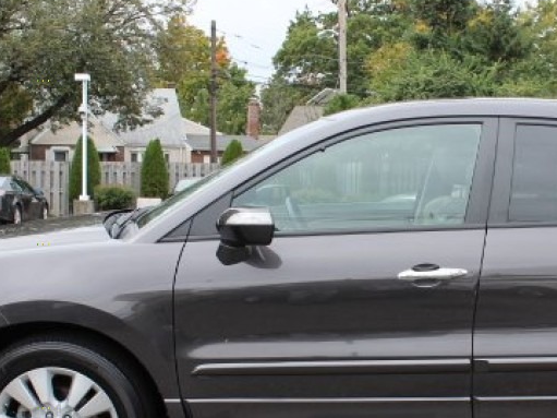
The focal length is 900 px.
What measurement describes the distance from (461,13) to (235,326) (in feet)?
80.6

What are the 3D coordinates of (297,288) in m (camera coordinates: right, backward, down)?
(0.08, -3.68, 0.32)

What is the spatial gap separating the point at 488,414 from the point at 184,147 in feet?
191

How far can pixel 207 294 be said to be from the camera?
3721 mm

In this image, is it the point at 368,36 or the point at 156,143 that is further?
the point at 368,36

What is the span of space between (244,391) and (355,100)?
25.1m

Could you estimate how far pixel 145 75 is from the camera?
36.7 metres

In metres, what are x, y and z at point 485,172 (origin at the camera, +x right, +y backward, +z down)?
(0.88, -3.80, -0.16)

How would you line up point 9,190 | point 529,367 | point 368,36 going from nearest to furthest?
1. point 529,367
2. point 9,190
3. point 368,36

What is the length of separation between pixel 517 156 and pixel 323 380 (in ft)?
4.14

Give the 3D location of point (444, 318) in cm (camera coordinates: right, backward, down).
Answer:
(67, -362, 44)

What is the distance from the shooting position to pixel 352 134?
3.93 metres

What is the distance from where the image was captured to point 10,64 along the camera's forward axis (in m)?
34.9

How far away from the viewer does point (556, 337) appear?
3.60 meters

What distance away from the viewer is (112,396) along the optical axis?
3764 millimetres

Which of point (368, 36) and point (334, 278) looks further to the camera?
point (368, 36)

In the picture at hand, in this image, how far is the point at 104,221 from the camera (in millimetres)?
4590

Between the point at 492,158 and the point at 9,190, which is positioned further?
the point at 9,190

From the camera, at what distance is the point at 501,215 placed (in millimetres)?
3725

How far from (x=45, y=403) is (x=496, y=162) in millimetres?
2138

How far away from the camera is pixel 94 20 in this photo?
34.6 m

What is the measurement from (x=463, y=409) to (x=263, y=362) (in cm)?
85

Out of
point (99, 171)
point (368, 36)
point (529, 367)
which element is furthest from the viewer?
point (368, 36)
